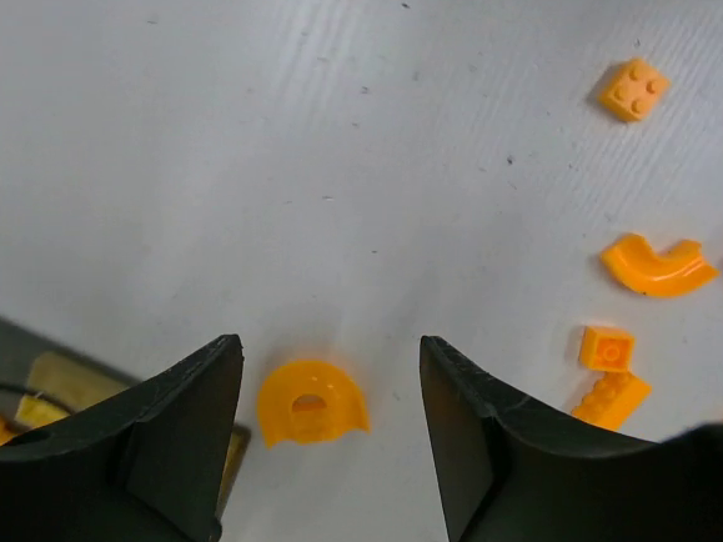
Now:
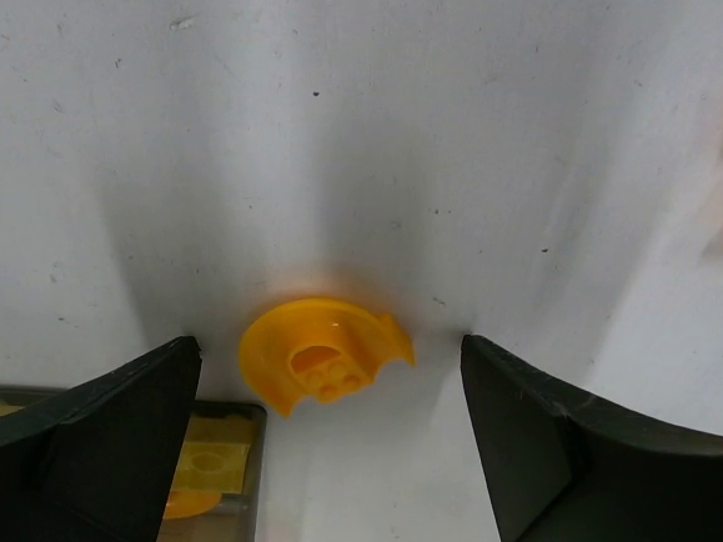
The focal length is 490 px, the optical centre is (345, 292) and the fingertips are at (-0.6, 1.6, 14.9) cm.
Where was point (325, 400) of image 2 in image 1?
[300, 442]
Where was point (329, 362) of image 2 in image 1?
[316, 411]
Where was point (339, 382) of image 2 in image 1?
[315, 430]
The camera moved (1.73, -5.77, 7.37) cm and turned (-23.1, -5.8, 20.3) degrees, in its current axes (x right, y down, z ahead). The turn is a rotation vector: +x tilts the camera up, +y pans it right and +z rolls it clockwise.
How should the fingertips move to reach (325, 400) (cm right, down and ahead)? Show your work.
Same point in image 1: (300, 442)
Lens distortion: small
Corrected for the turn = (300, 442) rotated by (23.1, 5.8, -20.3) degrees = (369, 241)
Disparity in y = 241 − 400 = -159 px
Pixels from centre = 241 − 292 = -51 px
Depth = (focal length × move down − pixels from centre × move ahead) ÷ disparity = (490 × (-5.77) − (-51) × 7.37) ÷ (-159) = (-2827.3 − (-375.87)) ÷ (-159) = -2451.43 ÷ (-159) = 15.4 cm
Right of the camera = (x − centre x) × depth ÷ focal length = (325 − 345) × 15.4 ÷ 490 = -0.6 cm
Down from the camera = (y − centre y) × depth ÷ focal length = (400 − 292) × 15.4 ÷ 490 = 3.4 cm
Offset = (right, down, depth) − fingertips = (-0.6, 3.4, 15.4) − (-0.6, 1.6, 14.9) = (0.0, 1.8, 0.5) cm
Between the fingers? maybe
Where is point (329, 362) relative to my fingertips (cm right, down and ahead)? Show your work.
Same point in image 1: (316, 411)
Lens distortion: small
Corrected for the turn = (316, 411) rotated by (23.1, 5.8, -20.3) degrees = (373, 208)
Disparity in y = 208 − 362 = -154 px
Pixels from centre = 208 − 292 = -84 px
Depth = (focal length × move down − pixels from centre × move ahead) ÷ disparity = (490 × (-5.77) − (-84) × 7.37) ÷ (-154) = (-2827.3 − (-619.08)) ÷ (-154) = -2208.22 ÷ (-154) = 14.3 cm
Right of the camera = (x − centre x) × depth ÷ focal length = (329 − 345) × 14.3 ÷ 490 = -0.5 cm
Down from the camera = (y − centre y) × depth ÷ focal length = (362 − 292) × 14.3 ÷ 490 = 2.0 cm
Offset = (right, down, depth) − fingertips = (-0.5, 2.0, 14.3) − (-0.6, 1.6, 14.9) = (0.1, 0.4, -0.6) cm
Between the fingers? yes
